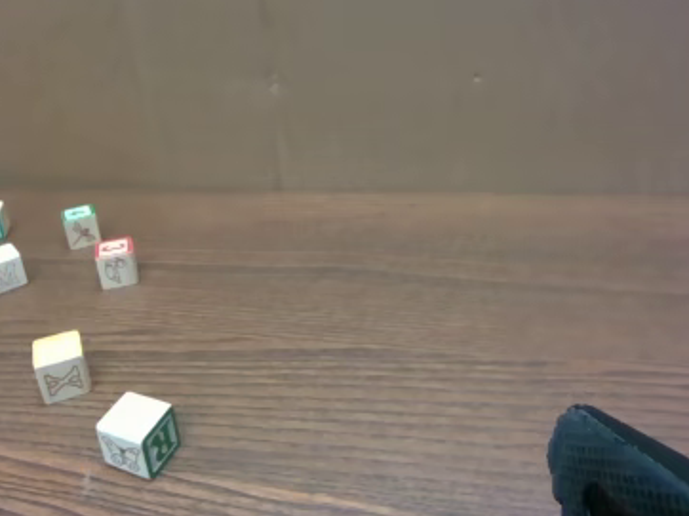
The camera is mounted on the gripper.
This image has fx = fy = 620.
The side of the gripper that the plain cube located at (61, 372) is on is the left.
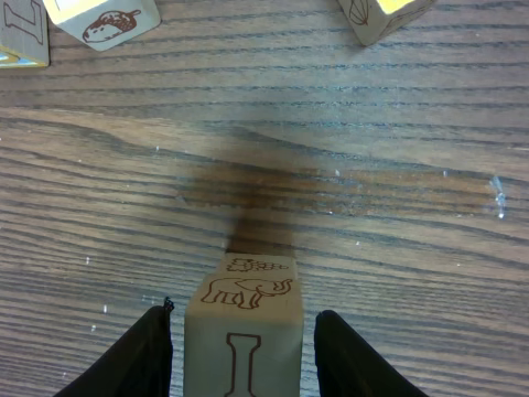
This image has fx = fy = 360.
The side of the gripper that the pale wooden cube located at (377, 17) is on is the right.
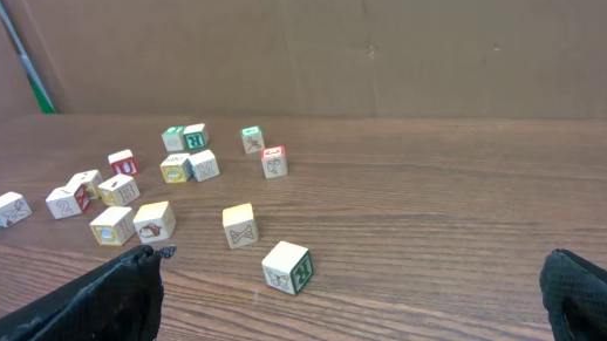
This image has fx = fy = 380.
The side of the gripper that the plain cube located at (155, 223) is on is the left.
